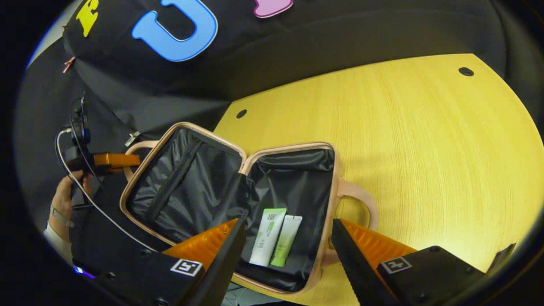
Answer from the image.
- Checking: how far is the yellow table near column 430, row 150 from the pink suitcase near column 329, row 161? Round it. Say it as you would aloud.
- Nine inches
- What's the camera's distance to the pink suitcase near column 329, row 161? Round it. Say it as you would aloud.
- Fourteen inches
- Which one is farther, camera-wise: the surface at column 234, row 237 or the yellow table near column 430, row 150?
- The yellow table near column 430, row 150
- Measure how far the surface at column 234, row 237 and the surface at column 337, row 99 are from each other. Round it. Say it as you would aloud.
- Twenty-one inches
